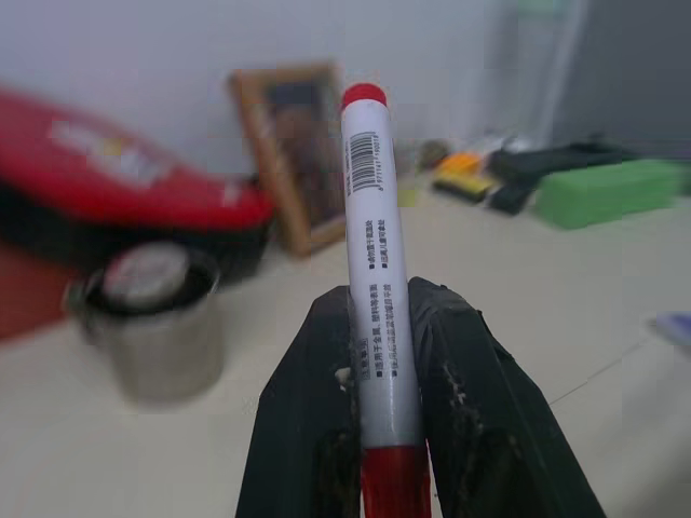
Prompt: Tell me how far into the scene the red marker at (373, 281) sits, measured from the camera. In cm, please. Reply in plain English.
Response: Close to 9.1 cm.

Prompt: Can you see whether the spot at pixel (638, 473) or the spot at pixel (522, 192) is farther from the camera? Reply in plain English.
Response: My answer is the spot at pixel (522, 192).

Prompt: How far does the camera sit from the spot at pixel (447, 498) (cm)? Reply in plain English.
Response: Approximately 6.6 cm.

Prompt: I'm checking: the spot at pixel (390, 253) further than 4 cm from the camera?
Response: yes

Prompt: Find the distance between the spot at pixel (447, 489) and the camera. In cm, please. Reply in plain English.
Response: 6.5 cm or so.

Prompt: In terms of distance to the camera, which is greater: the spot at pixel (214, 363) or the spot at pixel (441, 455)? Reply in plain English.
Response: The spot at pixel (214, 363) is further.

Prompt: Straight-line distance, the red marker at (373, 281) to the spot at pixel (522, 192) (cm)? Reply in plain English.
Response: approx 50.0 cm

